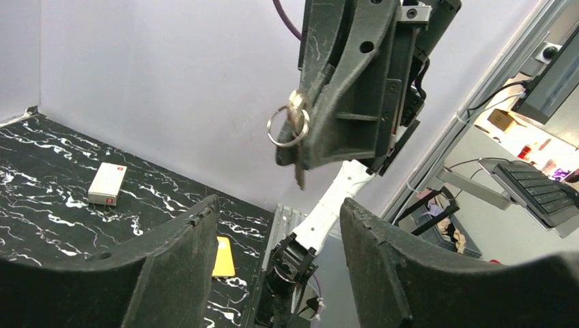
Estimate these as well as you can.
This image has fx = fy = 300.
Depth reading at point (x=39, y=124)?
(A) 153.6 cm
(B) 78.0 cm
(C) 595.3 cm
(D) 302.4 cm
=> (B)
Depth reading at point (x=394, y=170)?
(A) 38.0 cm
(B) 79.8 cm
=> (B)
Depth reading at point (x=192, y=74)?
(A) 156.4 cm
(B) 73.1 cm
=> (B)
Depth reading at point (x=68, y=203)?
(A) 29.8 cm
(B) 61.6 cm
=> (B)
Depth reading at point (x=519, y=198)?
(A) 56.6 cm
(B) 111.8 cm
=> (A)
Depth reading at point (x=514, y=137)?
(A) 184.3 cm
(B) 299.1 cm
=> (B)
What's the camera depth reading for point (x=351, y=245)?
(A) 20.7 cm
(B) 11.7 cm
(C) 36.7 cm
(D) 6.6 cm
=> (B)
